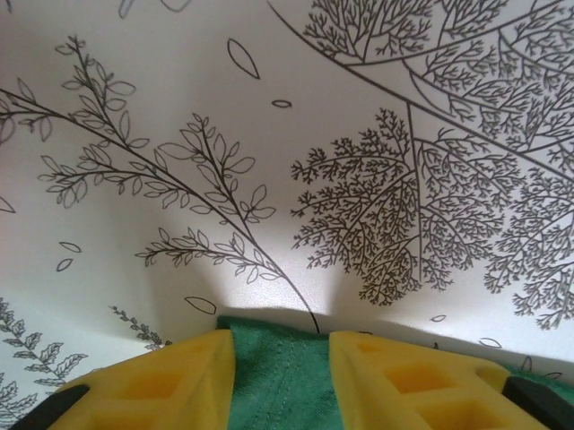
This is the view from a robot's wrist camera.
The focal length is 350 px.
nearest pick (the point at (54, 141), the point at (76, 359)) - the point at (54, 141)
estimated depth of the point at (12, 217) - 8 cm
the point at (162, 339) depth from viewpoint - 9 cm
